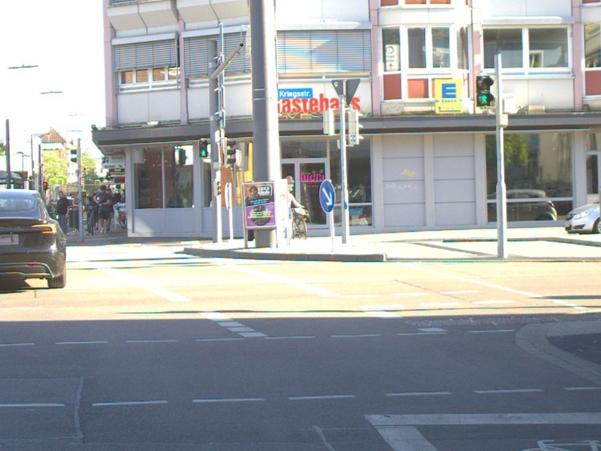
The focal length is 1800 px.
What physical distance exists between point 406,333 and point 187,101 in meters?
42.5

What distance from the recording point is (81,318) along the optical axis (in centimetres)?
2046

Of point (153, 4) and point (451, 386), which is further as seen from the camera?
point (153, 4)

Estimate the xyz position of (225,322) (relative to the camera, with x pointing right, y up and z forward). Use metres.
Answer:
(-0.82, -1.06, 19.77)

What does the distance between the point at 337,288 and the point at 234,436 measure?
1383cm

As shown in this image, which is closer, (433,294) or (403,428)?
(403,428)

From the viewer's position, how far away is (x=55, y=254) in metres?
24.3

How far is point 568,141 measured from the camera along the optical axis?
64778 millimetres

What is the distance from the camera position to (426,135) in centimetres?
5876

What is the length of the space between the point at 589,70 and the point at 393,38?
662cm

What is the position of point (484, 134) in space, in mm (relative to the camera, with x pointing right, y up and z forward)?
(5996, 2935, 59089)

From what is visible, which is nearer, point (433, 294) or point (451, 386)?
point (451, 386)

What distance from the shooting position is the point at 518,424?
1128 cm

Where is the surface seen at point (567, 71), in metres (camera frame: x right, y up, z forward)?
(8.78, 5.02, 59.55)

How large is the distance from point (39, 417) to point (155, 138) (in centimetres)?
4919

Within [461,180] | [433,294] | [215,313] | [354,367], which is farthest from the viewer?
[461,180]

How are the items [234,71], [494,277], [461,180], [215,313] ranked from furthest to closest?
[461,180], [234,71], [494,277], [215,313]

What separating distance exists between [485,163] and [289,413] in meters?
47.9

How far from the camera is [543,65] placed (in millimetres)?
59379

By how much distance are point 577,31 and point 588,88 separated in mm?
2447

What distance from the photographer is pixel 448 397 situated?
12.7m

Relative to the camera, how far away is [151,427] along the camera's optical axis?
1114 cm

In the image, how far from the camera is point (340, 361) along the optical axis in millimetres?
15257
